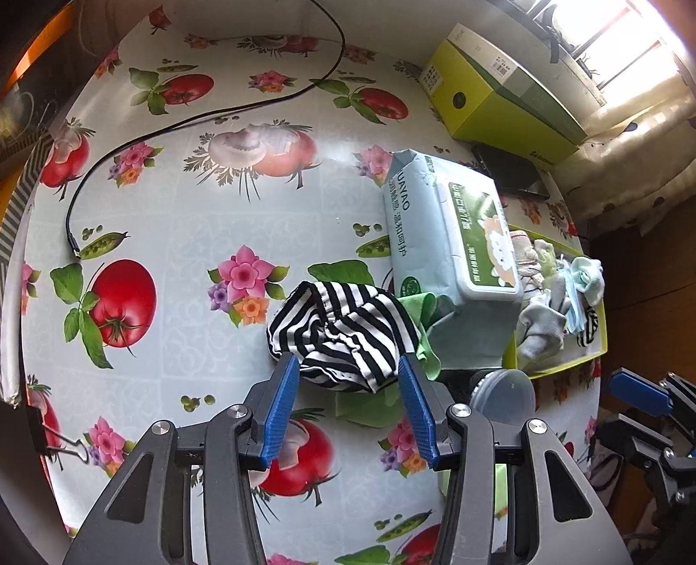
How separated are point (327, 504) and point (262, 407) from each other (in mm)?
147

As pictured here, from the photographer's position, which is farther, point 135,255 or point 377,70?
point 377,70

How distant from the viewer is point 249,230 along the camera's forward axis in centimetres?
19.1

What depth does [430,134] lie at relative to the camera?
0.933 feet

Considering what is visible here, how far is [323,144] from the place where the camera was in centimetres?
23.0

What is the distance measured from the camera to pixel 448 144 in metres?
0.290

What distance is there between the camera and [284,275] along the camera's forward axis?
7.53 inches

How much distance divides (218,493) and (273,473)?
5.50 inches

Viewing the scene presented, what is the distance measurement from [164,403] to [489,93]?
0.434 meters

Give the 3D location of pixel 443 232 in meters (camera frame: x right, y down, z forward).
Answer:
(0.064, -0.039, 0.165)

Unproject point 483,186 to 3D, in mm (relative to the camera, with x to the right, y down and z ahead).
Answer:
(115, -89, 191)

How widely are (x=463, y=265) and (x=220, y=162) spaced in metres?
0.211

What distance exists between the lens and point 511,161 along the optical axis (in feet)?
1.040

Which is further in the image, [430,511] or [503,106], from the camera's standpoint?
[503,106]

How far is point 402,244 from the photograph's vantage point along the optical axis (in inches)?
7.65

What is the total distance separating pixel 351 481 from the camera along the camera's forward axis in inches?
6.59

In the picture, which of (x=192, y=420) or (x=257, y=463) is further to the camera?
(x=192, y=420)
